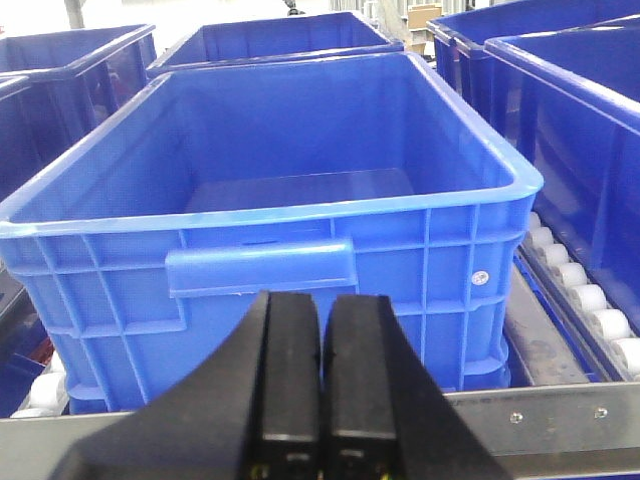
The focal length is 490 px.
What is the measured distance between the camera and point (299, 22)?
40.91 inches

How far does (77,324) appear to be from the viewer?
0.987 feet

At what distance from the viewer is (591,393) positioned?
1.058ft

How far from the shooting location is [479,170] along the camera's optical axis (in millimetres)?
342

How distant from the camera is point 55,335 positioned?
316 millimetres

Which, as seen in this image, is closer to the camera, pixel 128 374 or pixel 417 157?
pixel 128 374

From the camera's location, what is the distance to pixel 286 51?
1060 millimetres

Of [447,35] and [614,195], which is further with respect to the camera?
[447,35]

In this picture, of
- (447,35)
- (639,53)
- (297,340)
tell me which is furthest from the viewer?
(447,35)

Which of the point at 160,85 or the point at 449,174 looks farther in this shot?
the point at 160,85

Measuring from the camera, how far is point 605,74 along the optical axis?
0.654 m

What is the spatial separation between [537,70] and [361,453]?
20.27 inches

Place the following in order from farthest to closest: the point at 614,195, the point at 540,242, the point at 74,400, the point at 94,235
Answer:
1. the point at 540,242
2. the point at 614,195
3. the point at 74,400
4. the point at 94,235

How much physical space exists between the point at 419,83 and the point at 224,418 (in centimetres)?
50.5

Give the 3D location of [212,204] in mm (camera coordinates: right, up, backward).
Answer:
(-137, 45, -627)

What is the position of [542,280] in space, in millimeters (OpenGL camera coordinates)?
(221, -40, -506)

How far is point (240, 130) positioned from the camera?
64.5 centimetres

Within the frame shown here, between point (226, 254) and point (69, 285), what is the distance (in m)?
0.100

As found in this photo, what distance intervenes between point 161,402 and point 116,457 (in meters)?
0.015

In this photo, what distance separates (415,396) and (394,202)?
0.186 metres

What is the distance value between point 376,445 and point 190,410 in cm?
2.9

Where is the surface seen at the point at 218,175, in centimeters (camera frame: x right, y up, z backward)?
(-13.9, 8.9, -67.2)

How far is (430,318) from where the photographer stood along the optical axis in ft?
0.992
